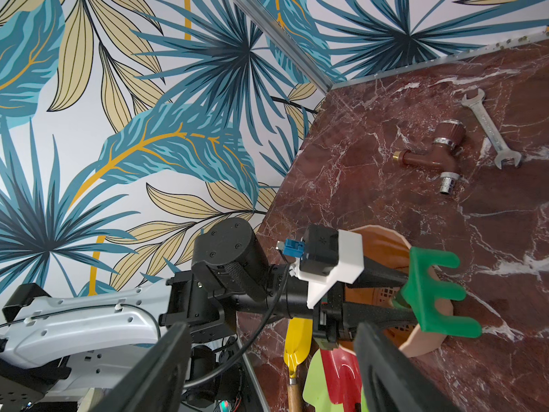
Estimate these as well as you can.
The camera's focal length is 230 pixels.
### Is the brown tap fitting at 439,159 to the left of the robot's fingers? Return a boolean.
false

### Where is the brown tap fitting at 439,159 relative to the yellow scoop at 299,332 in the image, left or right?
right

### Does 23 inches of forward motion undershoot the brown tap fitting at 439,159, in terms of where the gripper's fingertips end up? Return a boolean.
false

### Compared with the brown tap fitting at 439,159, is the red shovel at 340,362 further right or left in the photo?
left

